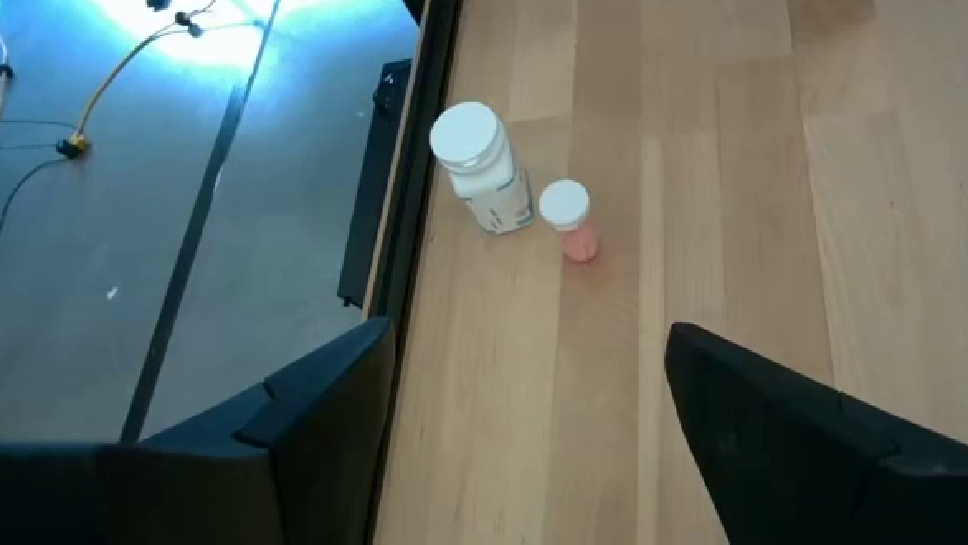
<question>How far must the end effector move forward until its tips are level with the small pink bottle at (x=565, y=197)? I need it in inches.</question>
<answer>Close to 7.0 in.</answer>
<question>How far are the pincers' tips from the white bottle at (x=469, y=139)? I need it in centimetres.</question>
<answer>19.8 cm away.</answer>
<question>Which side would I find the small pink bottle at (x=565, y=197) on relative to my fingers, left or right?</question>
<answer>The answer is right.</answer>
